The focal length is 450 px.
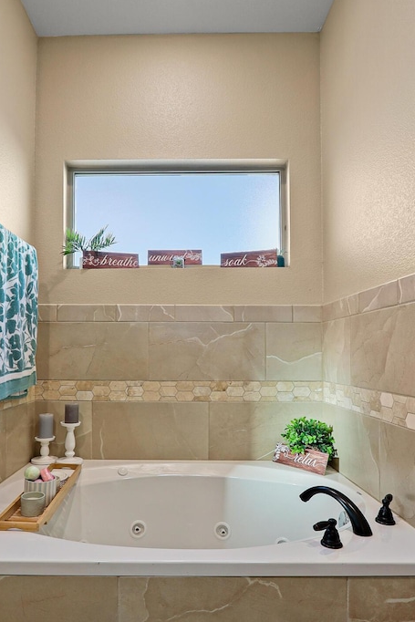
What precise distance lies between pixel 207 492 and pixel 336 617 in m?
0.92

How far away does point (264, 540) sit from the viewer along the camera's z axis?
186 centimetres

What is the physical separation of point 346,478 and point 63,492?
3.98 ft

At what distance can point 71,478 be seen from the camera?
183 centimetres

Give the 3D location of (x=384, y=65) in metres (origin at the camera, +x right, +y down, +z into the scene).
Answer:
(0.63, -0.88, 1.72)

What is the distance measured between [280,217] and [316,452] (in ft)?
4.08

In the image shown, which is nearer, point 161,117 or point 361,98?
point 361,98

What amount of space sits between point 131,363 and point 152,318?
9.9 inches

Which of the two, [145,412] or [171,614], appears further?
[145,412]

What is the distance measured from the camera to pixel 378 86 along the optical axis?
1.77 meters

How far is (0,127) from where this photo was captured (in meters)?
1.91

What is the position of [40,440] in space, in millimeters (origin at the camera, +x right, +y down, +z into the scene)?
(-811, 633, 2089)

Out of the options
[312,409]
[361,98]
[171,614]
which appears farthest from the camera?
[312,409]

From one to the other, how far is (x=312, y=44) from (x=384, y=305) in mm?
1583

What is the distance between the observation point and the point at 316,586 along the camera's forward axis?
115cm

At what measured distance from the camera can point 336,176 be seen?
221cm

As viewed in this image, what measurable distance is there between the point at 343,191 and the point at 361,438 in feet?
3.59

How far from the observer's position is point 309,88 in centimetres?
245

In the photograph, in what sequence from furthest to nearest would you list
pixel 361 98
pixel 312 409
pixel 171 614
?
pixel 312 409, pixel 361 98, pixel 171 614

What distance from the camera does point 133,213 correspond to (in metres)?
2.47

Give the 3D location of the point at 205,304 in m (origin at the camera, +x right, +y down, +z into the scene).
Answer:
(-0.01, -0.03, 2.31)

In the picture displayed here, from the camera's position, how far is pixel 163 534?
193 cm
